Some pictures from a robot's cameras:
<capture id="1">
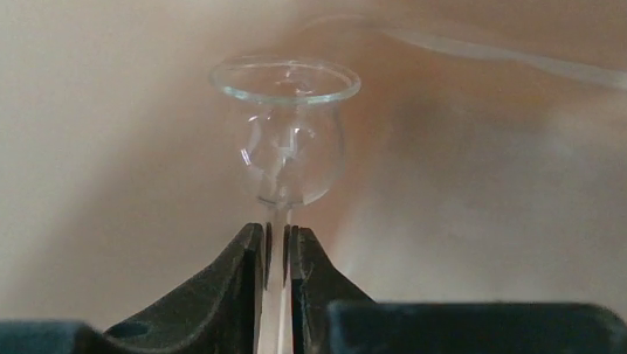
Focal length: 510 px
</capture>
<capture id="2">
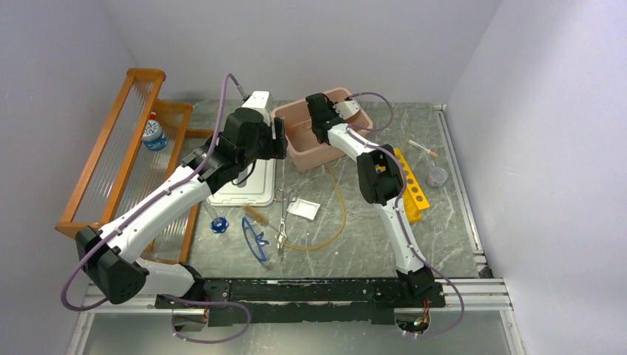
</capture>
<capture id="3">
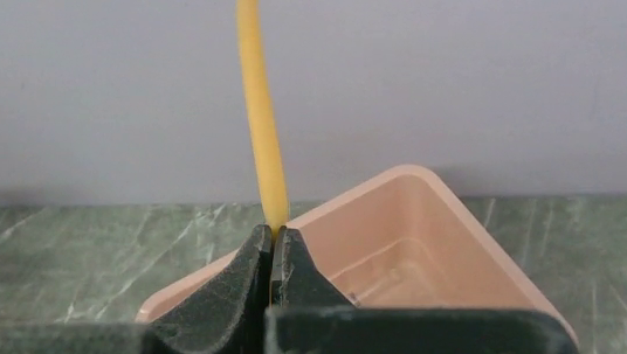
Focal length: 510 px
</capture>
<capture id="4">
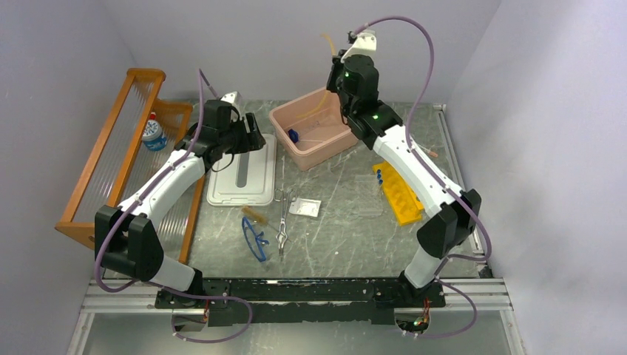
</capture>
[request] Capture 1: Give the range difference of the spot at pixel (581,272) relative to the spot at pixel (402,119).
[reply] -2.7 cm
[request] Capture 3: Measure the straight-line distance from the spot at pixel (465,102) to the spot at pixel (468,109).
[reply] 0.9 cm
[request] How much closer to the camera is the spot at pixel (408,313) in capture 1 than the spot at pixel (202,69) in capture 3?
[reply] 44.0 cm
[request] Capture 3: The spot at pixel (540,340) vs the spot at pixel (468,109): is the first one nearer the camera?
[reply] yes
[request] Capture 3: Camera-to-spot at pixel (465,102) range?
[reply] 48.0 cm
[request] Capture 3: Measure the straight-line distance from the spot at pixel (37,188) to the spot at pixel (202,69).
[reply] 36.5 cm
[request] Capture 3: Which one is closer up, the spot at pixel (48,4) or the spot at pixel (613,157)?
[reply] the spot at pixel (48,4)
